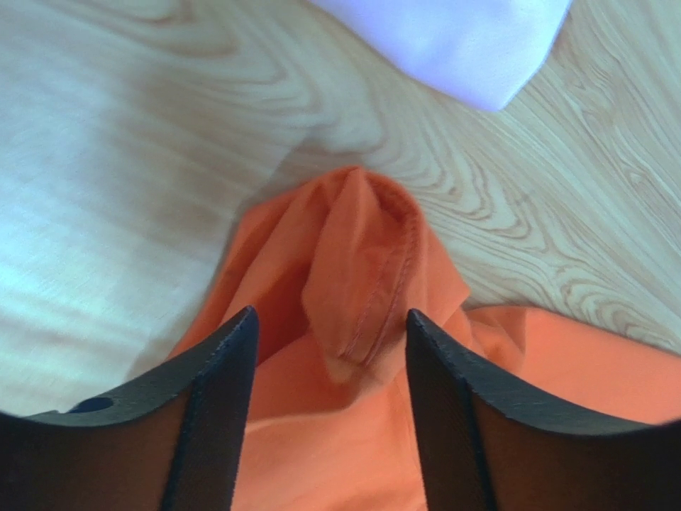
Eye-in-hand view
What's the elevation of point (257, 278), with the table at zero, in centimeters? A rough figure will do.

2 cm

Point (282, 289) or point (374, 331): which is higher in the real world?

point (374, 331)

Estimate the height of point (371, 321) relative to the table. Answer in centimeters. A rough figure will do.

6 cm

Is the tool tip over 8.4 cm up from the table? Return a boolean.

false

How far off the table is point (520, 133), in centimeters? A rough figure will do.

0 cm

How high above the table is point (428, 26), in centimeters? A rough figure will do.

3 cm

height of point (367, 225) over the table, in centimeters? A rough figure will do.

4 cm

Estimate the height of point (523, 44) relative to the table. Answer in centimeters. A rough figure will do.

4 cm

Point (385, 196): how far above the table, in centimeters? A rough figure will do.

3 cm

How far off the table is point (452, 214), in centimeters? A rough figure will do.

0 cm

